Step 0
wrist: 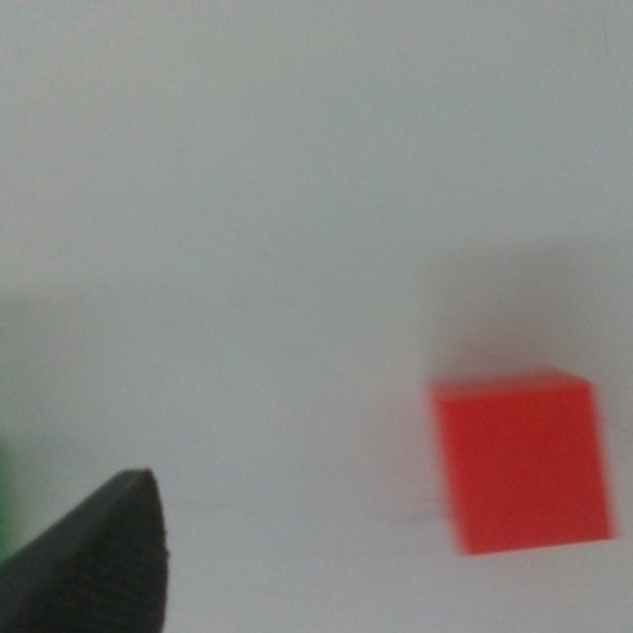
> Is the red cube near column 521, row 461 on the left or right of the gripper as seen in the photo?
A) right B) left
A)
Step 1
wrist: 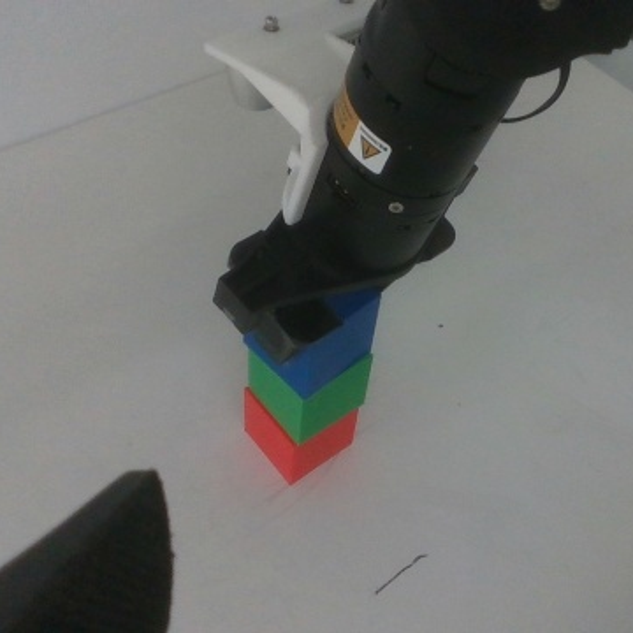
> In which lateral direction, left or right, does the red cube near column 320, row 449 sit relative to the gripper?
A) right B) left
B)
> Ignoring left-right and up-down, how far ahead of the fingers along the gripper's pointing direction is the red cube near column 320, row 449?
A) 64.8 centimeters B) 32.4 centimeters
B)
